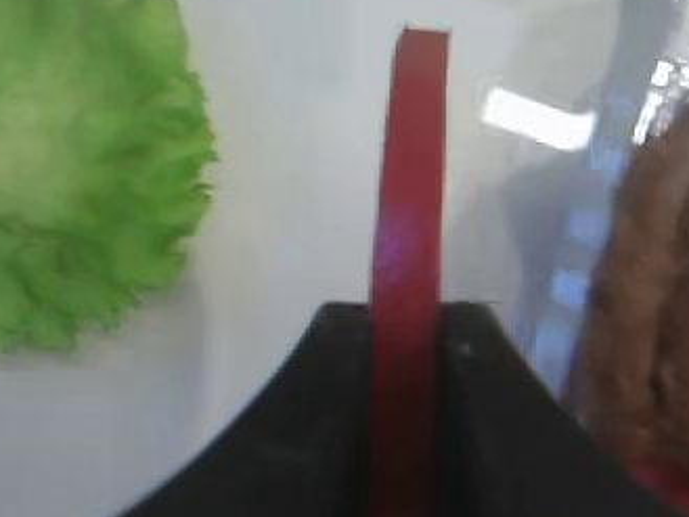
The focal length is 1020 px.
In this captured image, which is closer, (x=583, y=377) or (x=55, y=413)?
(x=583, y=377)

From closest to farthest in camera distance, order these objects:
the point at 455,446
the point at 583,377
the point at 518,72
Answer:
the point at 455,446 → the point at 583,377 → the point at 518,72

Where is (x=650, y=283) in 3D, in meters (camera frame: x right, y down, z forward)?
(0.069, 0.006, 0.228)

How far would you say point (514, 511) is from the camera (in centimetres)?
7.4

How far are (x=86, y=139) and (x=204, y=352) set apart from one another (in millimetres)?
69

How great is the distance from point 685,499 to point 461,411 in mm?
196

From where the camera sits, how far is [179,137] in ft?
0.908

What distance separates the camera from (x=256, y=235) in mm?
300

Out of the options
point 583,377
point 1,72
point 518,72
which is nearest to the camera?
point 583,377

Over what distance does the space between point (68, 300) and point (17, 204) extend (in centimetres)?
2.9

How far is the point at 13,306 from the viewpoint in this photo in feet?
0.900

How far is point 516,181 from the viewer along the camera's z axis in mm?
303

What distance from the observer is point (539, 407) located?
0.092 m

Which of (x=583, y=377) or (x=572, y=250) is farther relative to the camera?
(x=572, y=250)

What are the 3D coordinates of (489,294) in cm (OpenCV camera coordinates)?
(4.3, 1.1, 30.2)

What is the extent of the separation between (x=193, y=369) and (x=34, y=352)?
44mm

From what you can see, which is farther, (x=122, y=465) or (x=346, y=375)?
(x=122, y=465)

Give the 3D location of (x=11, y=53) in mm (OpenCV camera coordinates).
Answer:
(-89, -56, 279)

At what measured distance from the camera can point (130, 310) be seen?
29.7cm

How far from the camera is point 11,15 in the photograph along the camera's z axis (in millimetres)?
279

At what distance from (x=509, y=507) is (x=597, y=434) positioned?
7.20 inches

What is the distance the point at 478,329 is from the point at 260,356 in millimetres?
194

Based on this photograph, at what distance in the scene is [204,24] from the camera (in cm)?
30.1
